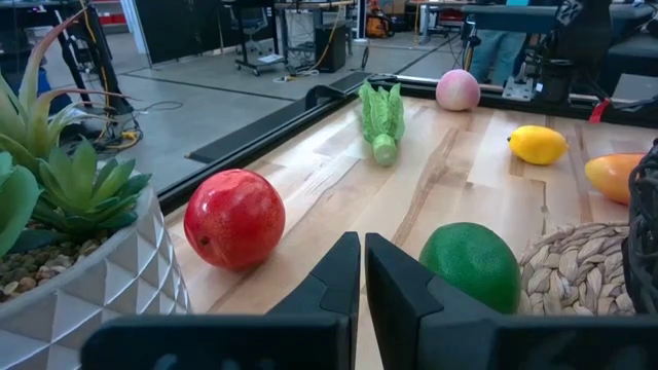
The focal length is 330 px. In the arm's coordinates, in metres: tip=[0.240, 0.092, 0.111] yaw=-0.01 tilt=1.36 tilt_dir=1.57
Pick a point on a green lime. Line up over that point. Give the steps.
Green lime: at (467, 255)
Spot straight below the gripper: below the image
Offset right in the image ≈ 0.074 m
Offset up in the image ≈ 0.076 m
Image right, in the arm's axes = (cos(yaw), sin(yaw)) = (cos(-0.01), sin(-0.01)) = (1.000, -0.010)
Image up, in the arm's axes = (-sin(yaw), cos(yaw)) = (0.010, 1.000)
Move = offset right · image right + offset up · image up = 0.074 · (1.000, -0.010) + 0.076 · (0.010, 1.000) = (0.075, 0.075) m
Goal = tip + move = (0.240, 0.092) + (0.075, 0.075) = (0.315, 0.167) m
Distance to move = √(0.075² + 0.075²) = 0.106 m
Already lined up (within 0.02 m)? 0.106 ≥ 0.02, so no
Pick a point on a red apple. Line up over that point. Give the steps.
Red apple: at (236, 212)
Spot straight below the gripper: below the image
Offset right in the image ≈ -0.084 m
Offset up in the image ≈ 0.121 m
Image right, in the arm's axes = (cos(yaw), sin(yaw)) = (cos(-0.01), sin(-0.01)) = (1.000, -0.010)
Image up, in the arm's axes = (-sin(yaw), cos(yaw)) = (0.010, 1.000)
Move = offset right · image right + offset up · image up = -0.084 · (1.000, -0.010) + 0.121 · (0.010, 1.000) = (-0.083, 0.122) m
Goal = tip + move = (0.240, 0.092) + (-0.083, 0.122) = (0.157, 0.214) m
Distance to move = √((-0.083)² + 0.122²) = 0.148 m
Already lined up (within 0.02 m)? 0.148 ≥ 0.02, so no
